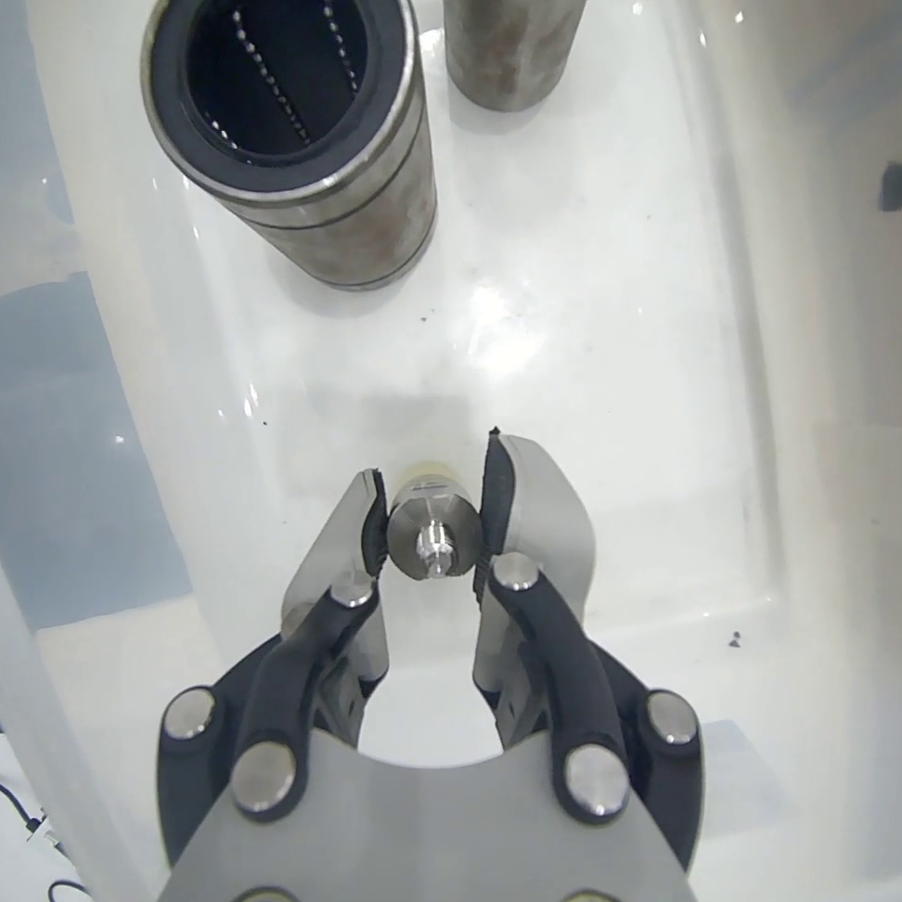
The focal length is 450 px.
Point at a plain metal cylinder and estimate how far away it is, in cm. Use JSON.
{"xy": [511, 46], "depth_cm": 10.8}
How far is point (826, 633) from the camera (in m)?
0.157
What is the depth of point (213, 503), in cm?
16.4
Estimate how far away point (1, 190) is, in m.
0.143
